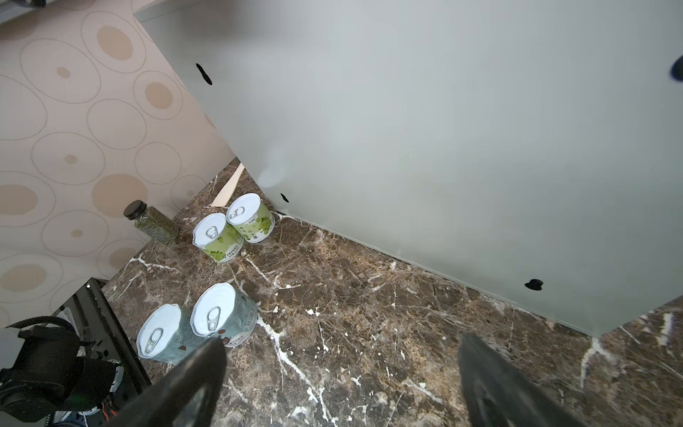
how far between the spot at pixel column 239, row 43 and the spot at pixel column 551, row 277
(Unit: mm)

They're about 362 mm apart.

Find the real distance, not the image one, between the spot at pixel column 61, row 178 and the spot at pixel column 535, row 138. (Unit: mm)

Roughly 799 mm in a straight line.

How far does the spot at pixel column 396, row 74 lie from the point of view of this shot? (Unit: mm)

About 166 mm.

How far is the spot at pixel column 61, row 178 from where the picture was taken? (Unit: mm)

About 507 mm from the camera.

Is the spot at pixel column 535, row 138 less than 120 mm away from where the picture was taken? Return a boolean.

False

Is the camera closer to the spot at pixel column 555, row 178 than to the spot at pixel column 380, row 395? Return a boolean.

True

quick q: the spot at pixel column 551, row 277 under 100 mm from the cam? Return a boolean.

False

